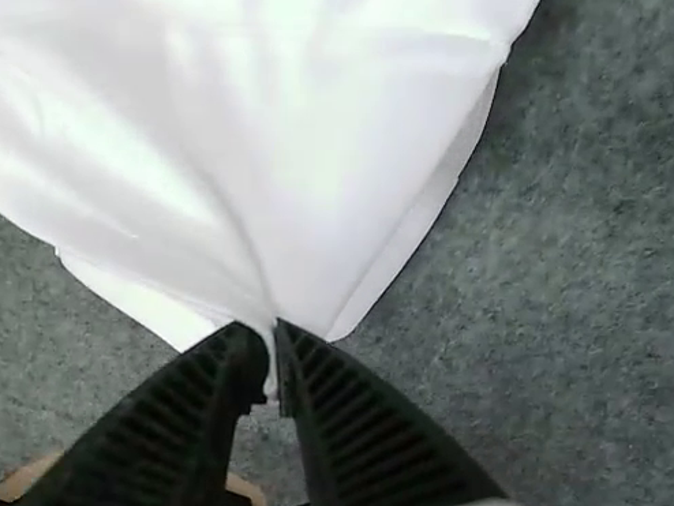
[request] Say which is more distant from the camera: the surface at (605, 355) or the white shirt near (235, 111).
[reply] Farther: the surface at (605, 355)
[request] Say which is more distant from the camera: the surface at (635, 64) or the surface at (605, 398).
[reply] Farther: the surface at (605, 398)
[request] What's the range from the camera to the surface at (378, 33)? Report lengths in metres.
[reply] I'd estimate 0.176 m.
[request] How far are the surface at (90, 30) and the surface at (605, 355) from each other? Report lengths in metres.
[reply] ~0.210 m
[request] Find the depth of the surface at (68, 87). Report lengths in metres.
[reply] It's about 0.180 m away.
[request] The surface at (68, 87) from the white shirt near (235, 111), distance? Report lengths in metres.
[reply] The distance is about 0.049 m.
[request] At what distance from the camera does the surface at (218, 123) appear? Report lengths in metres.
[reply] Maybe 0.184 m.
